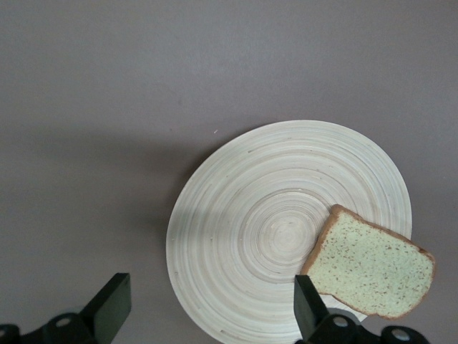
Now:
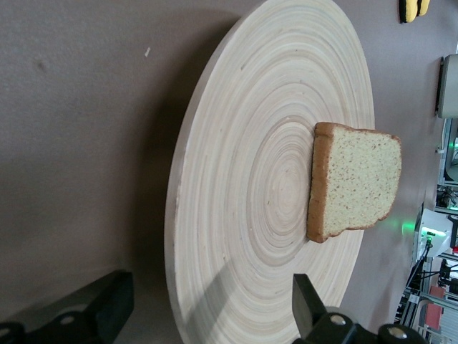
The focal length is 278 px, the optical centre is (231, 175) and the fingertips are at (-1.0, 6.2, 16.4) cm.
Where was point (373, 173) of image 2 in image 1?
[381, 270]
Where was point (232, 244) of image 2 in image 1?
[221, 238]
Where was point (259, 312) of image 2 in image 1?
[233, 296]
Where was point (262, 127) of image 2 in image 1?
[269, 186]
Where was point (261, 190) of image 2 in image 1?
[259, 222]
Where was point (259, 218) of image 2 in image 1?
[251, 237]
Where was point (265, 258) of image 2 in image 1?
[247, 264]
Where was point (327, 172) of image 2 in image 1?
[324, 241]
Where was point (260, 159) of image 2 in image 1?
[264, 204]
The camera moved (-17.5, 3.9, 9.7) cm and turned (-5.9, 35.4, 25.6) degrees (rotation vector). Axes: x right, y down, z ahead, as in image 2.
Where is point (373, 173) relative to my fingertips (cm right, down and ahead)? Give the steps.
Match in image 1: (381, 270)
Lens distortion: small
Corrected for the turn = (381, 270) rotated by (5.9, -35.4, -25.6) degrees = (216, 201)
Parallax in x = 216 - 373 = -157 px
Pixels from centre = 216 - 231 = -15 px
Depth = (focal length * move right - pixels from centre * move ahead) / parallax = (278 * (-17.5) - (-15) * 9.7) / (-157) = (-4865 - (-145.5)) / (-157) = -4719.5 / (-157) = 30.1 cm
Right of the camera: about 15.6 cm
Down from the camera: about -0.1 cm
From the fingertips = (right, down, depth) - fingertips = (15.6, -0.1, 30.1) - (-1.0, 6.2, 16.4) = (16.6, -6.3, 13.7) cm
Between the fingers? no
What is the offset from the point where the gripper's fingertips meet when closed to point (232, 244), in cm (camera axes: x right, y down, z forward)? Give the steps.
Match in image 1: (221, 238)
Lens distortion: small
Corrected for the turn = (221, 238) rotated by (5.9, -35.4, -25.6) degrees = (59, 260)
Parallax in x = 59 - 232 = -173 px
Pixels from centre = 59 - 231 = -172 px
Depth = (focal length * move right - pixels from centre * move ahead) / parallax = (278 * (-17.5) - (-172) * 9.7) / (-173) = (-4865 - (-1668.4)) / (-173) = -3196.6 / (-173) = 18.5 cm
Right of the camera = (x - centre x) * depth / focal length = (232 - 231) * 18.5 / 278 = 0.1 cm
Down from the camera = (y - centre y) * depth / focal length = (244 - 175) * 18.5 / 278 = 4.6 cm
From the fingertips = (right, down, depth) - fingertips = (0.1, 4.6, 18.5) - (-1.0, 6.2, 16.4) = (1.1, -1.6, 2.1) cm
Between the fingers? no
